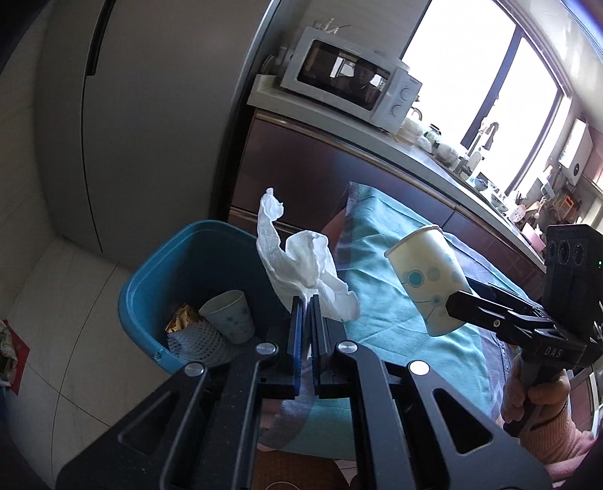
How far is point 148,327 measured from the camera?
248 mm

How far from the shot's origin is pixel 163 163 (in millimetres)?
528

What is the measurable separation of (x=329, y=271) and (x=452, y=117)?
153.6 cm

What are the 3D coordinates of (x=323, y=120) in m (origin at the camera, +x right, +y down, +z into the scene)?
(0.050, -0.327, 0.555)

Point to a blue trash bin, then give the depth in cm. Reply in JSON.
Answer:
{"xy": [150, 301], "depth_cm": 25.1}

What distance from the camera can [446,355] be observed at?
220 millimetres

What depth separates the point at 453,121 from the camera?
1089 mm

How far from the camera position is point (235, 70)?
0.387 m

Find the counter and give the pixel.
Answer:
(433, 158)

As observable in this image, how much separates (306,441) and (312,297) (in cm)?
12.1

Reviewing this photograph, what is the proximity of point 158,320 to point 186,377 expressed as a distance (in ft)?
0.984

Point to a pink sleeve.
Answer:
(554, 442)

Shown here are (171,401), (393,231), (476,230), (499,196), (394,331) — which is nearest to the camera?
(171,401)

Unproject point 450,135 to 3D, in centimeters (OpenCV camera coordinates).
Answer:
(86.0, -63.6, 105.4)

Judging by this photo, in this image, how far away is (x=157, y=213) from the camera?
635 mm

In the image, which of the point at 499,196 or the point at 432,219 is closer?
the point at 432,219

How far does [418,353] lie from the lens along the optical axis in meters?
0.209

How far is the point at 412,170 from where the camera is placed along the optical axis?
636 millimetres

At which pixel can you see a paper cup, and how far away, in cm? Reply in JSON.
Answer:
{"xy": [225, 316], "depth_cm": 35.1}

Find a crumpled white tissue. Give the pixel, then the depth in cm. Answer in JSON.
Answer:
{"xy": [301, 264], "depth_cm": 12.4}

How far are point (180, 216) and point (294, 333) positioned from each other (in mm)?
684

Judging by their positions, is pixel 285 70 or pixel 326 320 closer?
pixel 326 320
